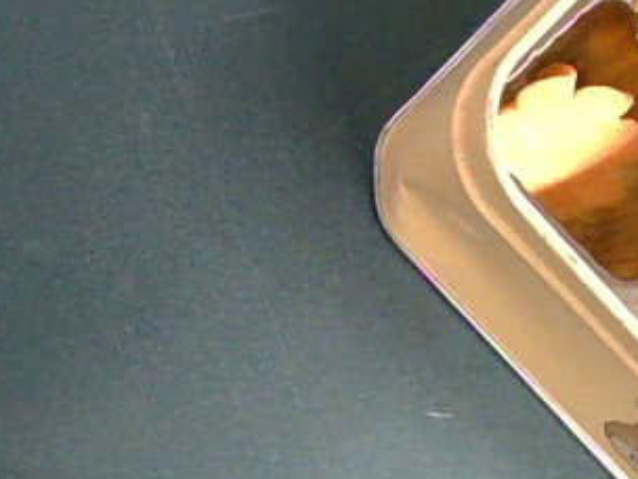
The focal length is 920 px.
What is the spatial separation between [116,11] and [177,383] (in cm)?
8.2

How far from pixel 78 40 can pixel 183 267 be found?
0.177 feet

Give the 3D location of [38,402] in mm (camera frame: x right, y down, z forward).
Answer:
(-59, 34, 187)

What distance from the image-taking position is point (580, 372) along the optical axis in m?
0.192

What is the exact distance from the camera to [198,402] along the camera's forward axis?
0.196m

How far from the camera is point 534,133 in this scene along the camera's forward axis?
0.189m

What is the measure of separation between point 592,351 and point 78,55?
0.122 meters

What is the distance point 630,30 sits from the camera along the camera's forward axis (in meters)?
0.181

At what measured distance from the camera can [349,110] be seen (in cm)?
21.2

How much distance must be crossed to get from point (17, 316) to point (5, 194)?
2.6 cm

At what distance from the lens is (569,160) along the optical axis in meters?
0.192

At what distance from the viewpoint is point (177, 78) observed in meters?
0.202

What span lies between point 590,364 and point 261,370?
6.8 centimetres

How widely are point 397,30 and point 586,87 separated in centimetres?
4.8

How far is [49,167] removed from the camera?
19.2 centimetres

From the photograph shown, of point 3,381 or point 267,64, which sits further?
point 267,64

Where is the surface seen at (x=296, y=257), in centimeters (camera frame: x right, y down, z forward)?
(-0.6, 0.4, 20.6)

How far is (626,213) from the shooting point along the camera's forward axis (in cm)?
19.1

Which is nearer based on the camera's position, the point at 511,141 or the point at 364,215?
the point at 511,141

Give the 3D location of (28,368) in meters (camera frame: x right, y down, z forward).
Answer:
(-0.062, 0.027, 0.187)
